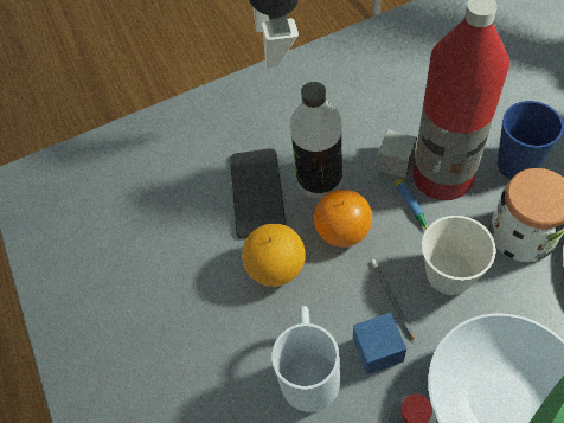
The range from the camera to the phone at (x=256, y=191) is 36 inches.
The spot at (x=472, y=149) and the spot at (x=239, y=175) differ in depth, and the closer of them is the spot at (x=472, y=149).
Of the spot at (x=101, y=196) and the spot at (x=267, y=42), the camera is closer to the spot at (x=267, y=42).
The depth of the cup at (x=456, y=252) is 33 inches.
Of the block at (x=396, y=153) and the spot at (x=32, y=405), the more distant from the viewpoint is the spot at (x=32, y=405).
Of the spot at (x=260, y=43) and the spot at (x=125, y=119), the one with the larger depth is the spot at (x=260, y=43).
